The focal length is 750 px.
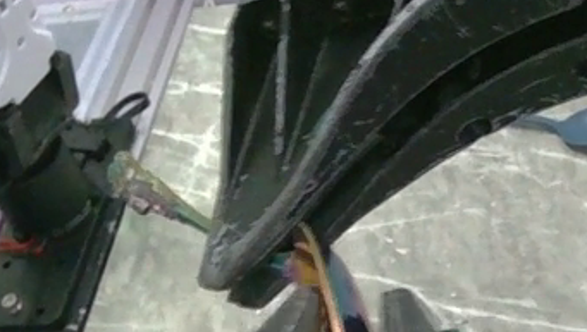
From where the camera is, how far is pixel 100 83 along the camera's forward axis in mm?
691

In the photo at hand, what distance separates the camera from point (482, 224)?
493 mm

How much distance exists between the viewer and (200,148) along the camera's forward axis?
0.61 meters

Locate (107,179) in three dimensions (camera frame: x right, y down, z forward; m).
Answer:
(-0.141, 0.011, 0.594)

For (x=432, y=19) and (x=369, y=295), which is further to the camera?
(x=369, y=295)

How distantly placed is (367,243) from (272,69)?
1.007 ft

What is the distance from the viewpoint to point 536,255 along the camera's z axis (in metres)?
0.47

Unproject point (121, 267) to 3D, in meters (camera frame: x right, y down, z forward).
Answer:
(-0.119, 0.072, 0.539)

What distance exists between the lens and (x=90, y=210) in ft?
1.85

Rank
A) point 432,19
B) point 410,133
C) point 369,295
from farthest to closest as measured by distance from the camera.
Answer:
point 369,295
point 410,133
point 432,19

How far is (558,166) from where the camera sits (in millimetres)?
512

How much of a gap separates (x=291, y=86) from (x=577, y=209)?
1.140 feet

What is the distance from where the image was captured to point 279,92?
0.20 m

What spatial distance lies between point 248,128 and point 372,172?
0.04m

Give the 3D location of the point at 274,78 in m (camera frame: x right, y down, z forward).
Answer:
(-0.005, -0.024, 0.211)

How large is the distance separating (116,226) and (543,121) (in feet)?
1.07

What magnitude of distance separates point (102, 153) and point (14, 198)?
9.9 centimetres

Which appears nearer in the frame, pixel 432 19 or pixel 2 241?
pixel 432 19

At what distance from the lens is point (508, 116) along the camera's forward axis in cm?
18.0

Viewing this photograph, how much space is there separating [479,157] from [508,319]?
14.0 cm

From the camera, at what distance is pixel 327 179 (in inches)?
7.20

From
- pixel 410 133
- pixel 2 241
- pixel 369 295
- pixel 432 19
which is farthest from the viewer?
pixel 2 241

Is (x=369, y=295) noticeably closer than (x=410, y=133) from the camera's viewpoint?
No
